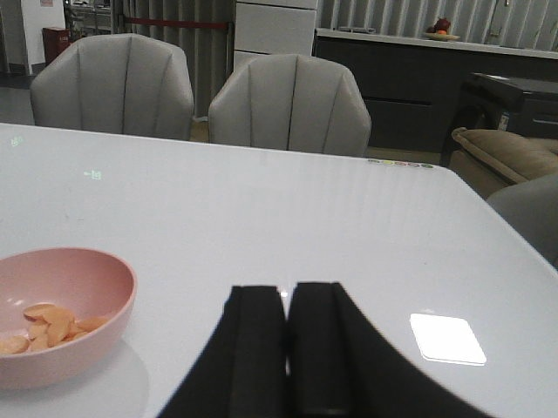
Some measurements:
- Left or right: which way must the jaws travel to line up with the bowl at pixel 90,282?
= left
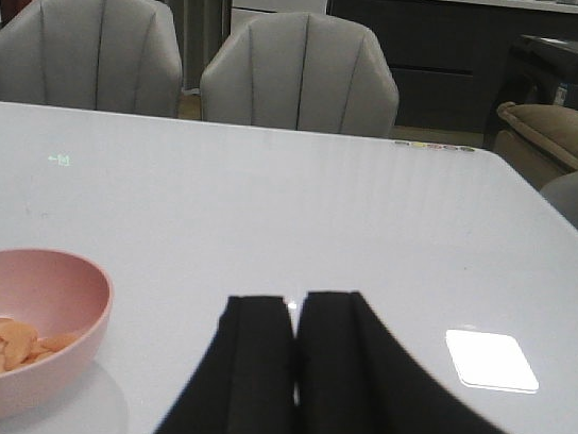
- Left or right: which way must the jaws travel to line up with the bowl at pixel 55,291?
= left
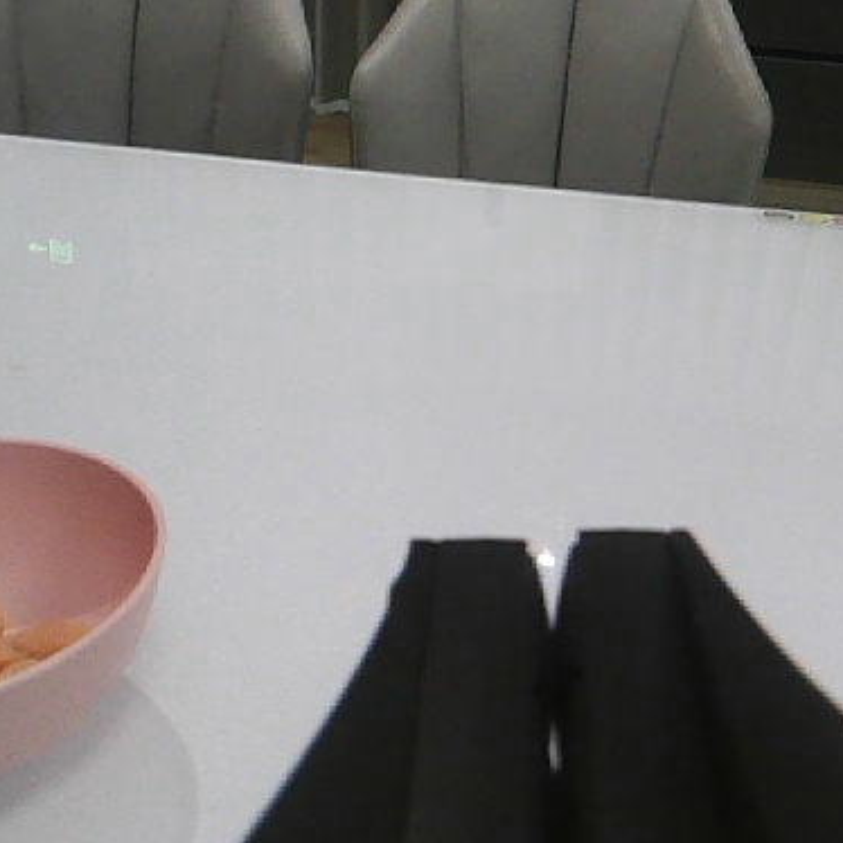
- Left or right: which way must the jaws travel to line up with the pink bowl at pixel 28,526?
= left
